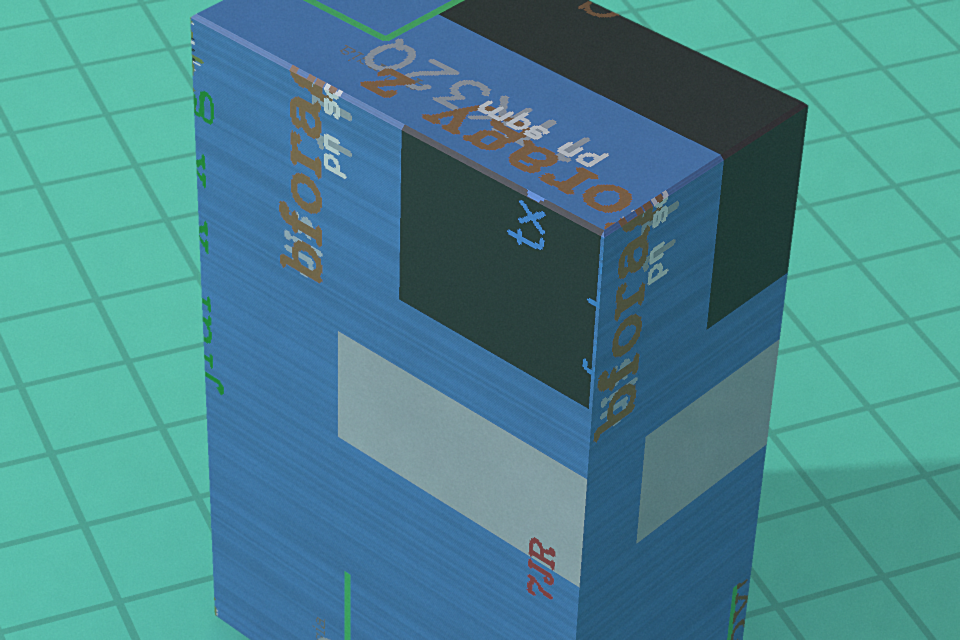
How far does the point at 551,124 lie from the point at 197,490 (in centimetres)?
18.5

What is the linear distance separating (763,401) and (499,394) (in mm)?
61

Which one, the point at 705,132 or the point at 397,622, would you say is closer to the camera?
the point at 705,132

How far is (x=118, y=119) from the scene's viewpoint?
0.74 meters

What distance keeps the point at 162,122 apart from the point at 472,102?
11.12 inches

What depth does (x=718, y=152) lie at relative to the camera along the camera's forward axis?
0.46 meters

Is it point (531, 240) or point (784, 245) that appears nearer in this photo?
point (531, 240)

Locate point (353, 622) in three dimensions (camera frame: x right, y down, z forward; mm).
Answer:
(-26, 62, 548)

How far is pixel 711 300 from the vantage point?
481 mm

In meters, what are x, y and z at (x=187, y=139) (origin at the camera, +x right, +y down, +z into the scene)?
(-0.080, -0.049, 0.735)

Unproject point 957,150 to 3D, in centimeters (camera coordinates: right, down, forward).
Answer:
(13.2, -4.7, 74.2)

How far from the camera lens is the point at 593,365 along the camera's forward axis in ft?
1.51

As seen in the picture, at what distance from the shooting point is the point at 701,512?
20.29 inches

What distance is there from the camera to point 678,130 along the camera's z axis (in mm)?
468

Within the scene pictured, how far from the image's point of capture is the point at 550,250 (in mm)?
453

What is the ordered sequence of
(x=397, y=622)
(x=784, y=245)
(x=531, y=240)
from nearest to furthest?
(x=531, y=240) < (x=784, y=245) < (x=397, y=622)

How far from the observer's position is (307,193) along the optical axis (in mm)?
494

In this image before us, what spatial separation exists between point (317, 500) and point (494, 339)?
79 millimetres

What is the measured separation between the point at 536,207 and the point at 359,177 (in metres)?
0.04

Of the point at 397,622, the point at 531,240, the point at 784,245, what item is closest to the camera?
the point at 531,240

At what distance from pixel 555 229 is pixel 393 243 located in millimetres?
43

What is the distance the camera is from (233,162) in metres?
0.51

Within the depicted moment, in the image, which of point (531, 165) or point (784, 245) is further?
point (784, 245)
